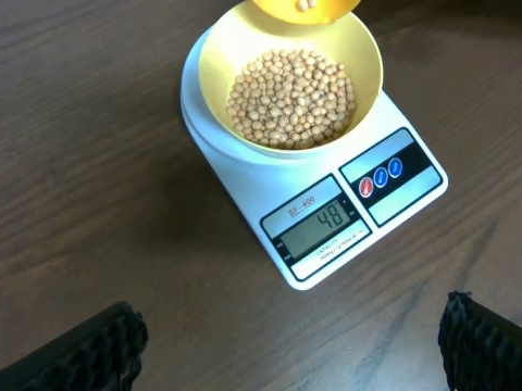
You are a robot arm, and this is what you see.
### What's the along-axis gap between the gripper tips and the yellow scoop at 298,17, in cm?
The yellow scoop at 298,17 is 17.9 centimeters ahead.

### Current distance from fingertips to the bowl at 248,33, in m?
My estimate: 0.225 meters.

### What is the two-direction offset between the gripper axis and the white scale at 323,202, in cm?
Move 2.3 centimeters to the right and 5.1 centimeters down.

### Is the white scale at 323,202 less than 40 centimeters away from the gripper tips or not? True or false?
true

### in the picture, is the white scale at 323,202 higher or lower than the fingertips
In the picture, the white scale at 323,202 appears higher than the fingertips.

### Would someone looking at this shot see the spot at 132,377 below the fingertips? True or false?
True.

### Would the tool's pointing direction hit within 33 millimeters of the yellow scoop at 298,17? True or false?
false

